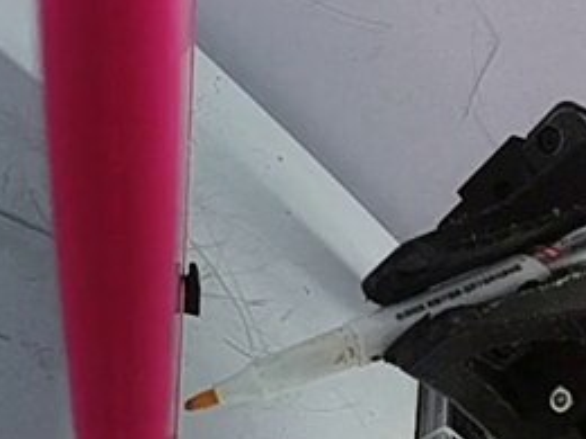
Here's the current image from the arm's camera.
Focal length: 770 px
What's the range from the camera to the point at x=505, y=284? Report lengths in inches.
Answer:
~6.5 inches.
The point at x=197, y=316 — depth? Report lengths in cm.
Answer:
~46.2 centimeters.
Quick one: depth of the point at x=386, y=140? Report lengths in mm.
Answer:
~788 millimeters.
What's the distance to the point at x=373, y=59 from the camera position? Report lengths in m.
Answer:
~0.759 meters.
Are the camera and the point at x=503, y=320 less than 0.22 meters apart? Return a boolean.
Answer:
True
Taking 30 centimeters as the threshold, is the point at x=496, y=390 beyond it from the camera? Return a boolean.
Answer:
False
